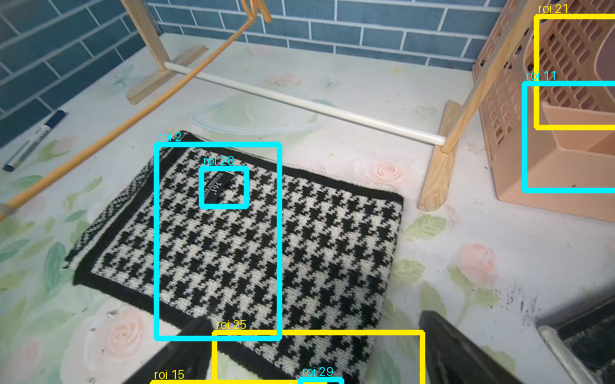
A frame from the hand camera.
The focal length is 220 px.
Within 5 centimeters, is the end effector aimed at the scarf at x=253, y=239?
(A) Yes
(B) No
B
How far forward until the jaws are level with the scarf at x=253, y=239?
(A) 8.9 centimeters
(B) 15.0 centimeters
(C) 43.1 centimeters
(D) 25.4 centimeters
B
